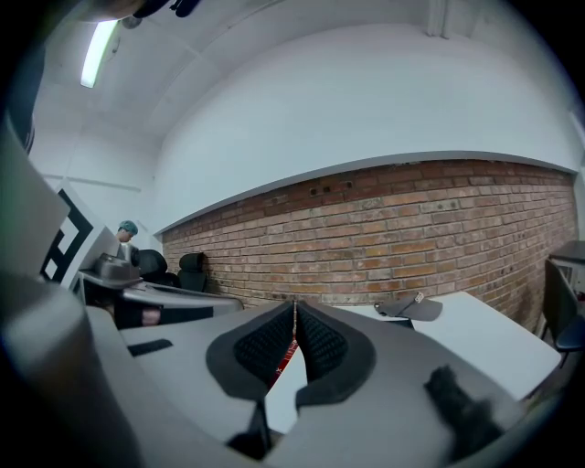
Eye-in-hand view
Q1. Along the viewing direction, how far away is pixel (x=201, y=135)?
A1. 41.0 inches.

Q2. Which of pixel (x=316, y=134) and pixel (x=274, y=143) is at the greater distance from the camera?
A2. Pixel (x=274, y=143).

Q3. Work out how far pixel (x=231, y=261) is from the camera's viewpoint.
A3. 39.1 inches.

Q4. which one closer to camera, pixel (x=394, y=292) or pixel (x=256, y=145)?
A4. Pixel (x=394, y=292).

